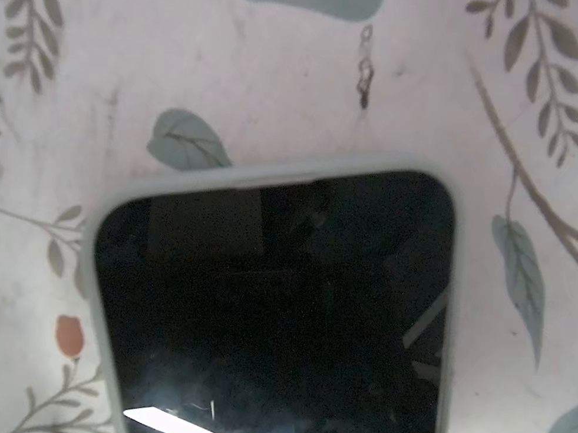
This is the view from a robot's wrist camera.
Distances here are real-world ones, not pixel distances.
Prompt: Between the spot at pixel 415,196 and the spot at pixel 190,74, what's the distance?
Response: 0.051 m

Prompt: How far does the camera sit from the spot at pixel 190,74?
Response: 0.075 m

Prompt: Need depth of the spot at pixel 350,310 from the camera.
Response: 0.090 m

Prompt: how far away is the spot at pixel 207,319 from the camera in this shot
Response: 0.085 m

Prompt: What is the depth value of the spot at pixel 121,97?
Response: 0.074 m

